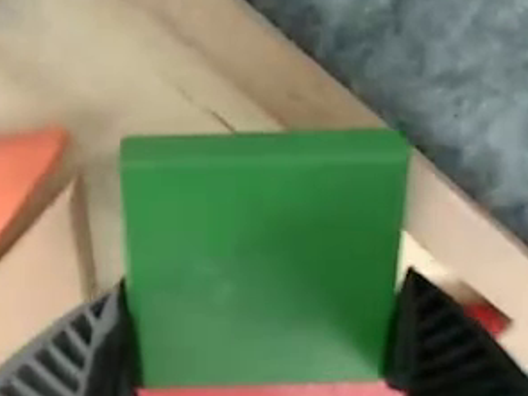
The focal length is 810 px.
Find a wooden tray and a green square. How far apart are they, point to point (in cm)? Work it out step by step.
Wooden tray: at (33, 4), depth: about 12.3 cm
Green square: at (264, 237), depth: about 10.8 cm
Difference in the image plane: about 4.9 cm
Depth difference = 12.3 - 10.8 = 1.5 cm
Distance = sqrt(difference in the image plane^2 + depth difference^2) = sqrt(4.9^2 + 1.5^2) = 5.1 cm
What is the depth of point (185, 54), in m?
0.126
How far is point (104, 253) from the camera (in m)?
0.140
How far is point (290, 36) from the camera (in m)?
0.127
